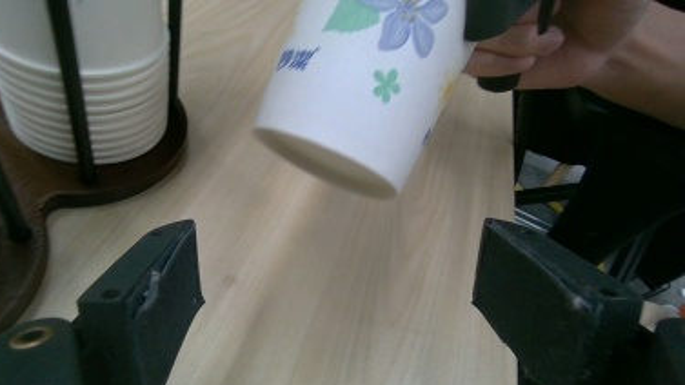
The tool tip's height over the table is 8.0 cm.
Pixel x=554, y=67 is 8.8 cm above the table.
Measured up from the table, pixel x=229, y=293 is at 0.0 cm.
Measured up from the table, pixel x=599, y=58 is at 9.7 cm.
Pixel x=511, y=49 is 10.0 cm above the table.
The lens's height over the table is 16.8 cm.
